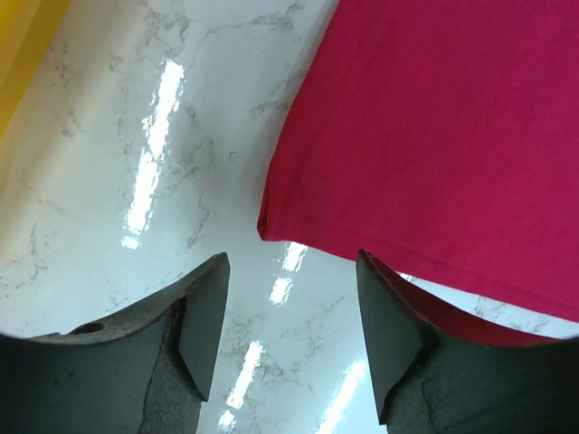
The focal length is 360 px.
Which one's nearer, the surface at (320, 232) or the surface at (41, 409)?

Should be the surface at (41, 409).

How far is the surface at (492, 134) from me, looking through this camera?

That's 17.7 cm.

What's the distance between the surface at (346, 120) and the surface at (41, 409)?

Looks like 14.6 cm.

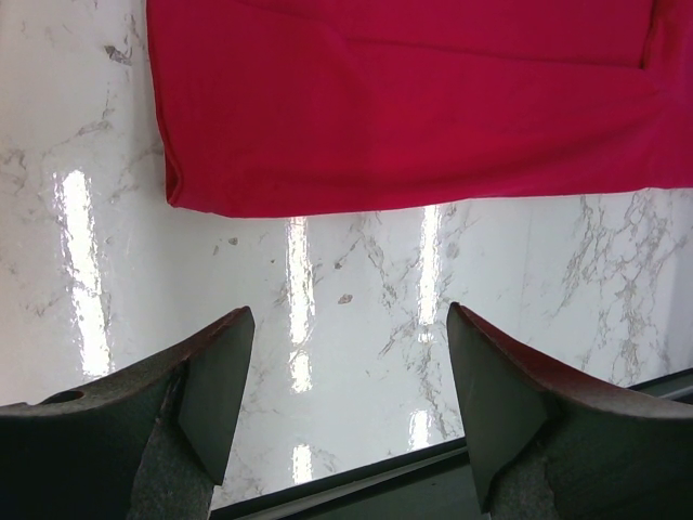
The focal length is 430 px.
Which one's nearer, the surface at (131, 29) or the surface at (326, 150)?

Should be the surface at (131, 29).

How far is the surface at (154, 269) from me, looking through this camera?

That's 23.9 cm.

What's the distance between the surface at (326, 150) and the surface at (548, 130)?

Looks like 18.6 cm.

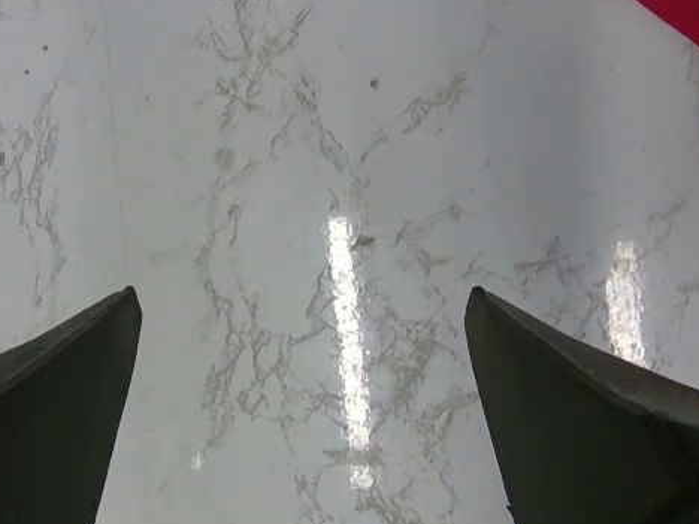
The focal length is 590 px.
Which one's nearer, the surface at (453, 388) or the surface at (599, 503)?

Should be the surface at (599, 503).

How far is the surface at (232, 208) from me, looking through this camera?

That's 33.3 cm.

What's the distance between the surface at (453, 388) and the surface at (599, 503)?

Looks like 21.7 cm.

